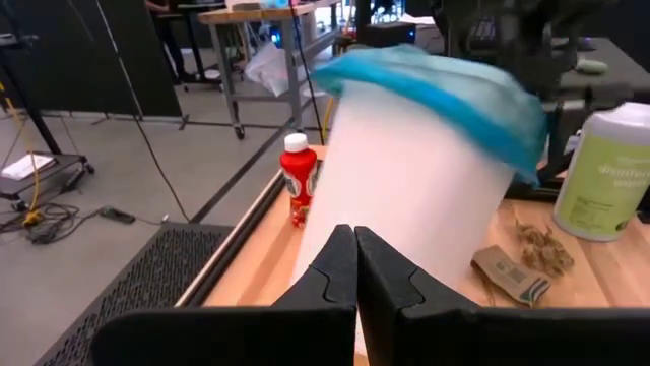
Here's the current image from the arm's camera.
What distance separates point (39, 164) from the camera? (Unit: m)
2.440
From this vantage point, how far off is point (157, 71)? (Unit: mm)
3043
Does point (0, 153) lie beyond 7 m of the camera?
No
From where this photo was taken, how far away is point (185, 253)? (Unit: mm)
898
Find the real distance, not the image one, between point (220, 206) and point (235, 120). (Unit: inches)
42.8
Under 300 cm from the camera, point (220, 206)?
Yes
